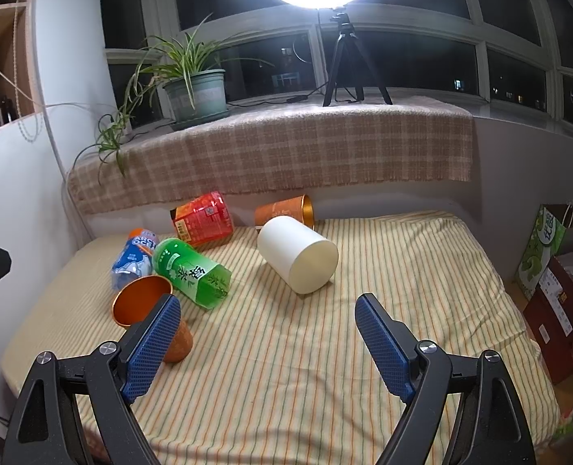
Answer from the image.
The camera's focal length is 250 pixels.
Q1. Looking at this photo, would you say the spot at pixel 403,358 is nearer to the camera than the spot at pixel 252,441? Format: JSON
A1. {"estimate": true}

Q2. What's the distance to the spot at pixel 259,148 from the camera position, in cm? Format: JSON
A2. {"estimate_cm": 39.7}

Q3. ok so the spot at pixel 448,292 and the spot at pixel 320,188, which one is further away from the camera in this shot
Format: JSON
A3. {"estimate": "spot at pixel 320,188"}

